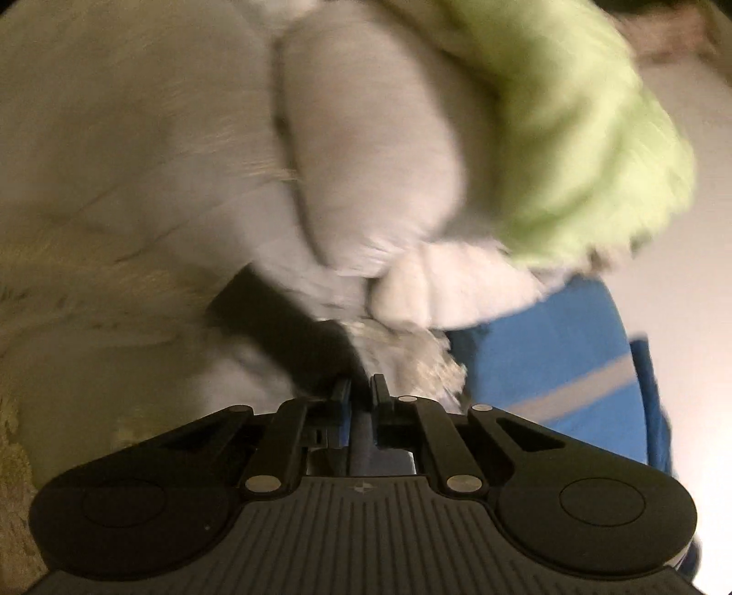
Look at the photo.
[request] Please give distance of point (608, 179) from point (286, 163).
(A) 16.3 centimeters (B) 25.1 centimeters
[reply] B
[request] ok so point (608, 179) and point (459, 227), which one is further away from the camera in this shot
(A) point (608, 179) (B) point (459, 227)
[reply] B
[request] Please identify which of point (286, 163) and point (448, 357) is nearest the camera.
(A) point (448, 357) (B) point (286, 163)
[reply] B
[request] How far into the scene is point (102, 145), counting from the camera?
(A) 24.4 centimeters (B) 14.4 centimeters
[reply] B
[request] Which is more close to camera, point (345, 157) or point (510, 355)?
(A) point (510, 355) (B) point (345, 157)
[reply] B
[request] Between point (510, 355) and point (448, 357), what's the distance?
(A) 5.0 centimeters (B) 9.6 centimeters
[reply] B
